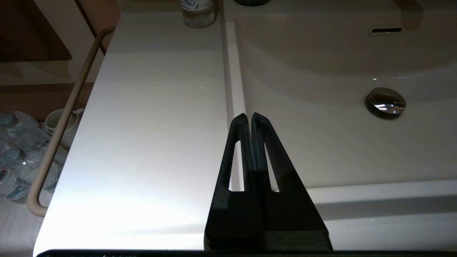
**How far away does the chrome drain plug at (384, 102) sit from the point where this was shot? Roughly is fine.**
45 centimeters

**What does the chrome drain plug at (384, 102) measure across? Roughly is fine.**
7 centimeters

